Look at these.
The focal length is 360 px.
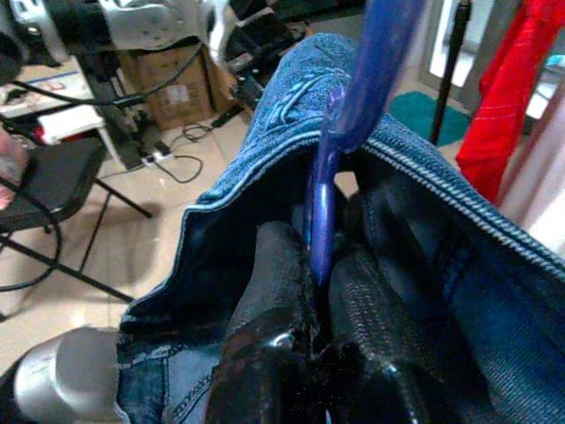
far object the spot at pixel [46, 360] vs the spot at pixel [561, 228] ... spot at pixel [561, 228]
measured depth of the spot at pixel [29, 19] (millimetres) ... 259
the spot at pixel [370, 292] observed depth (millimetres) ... 65
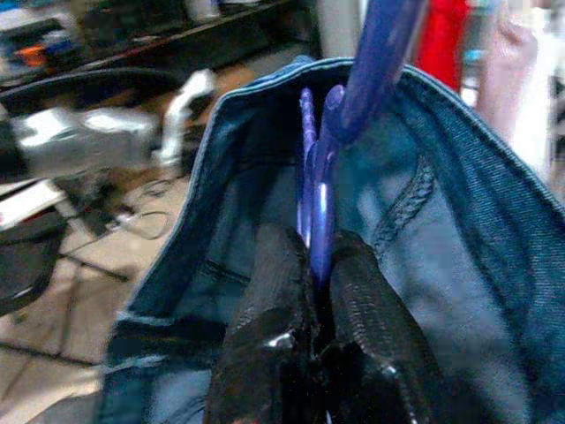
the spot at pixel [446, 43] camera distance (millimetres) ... 487
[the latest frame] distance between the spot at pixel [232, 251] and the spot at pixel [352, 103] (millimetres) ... 139
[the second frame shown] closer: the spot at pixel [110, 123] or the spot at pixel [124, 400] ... spot at pixel [124, 400]
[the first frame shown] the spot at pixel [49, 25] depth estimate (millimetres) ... 266
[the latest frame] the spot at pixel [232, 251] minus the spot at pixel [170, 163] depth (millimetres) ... -160
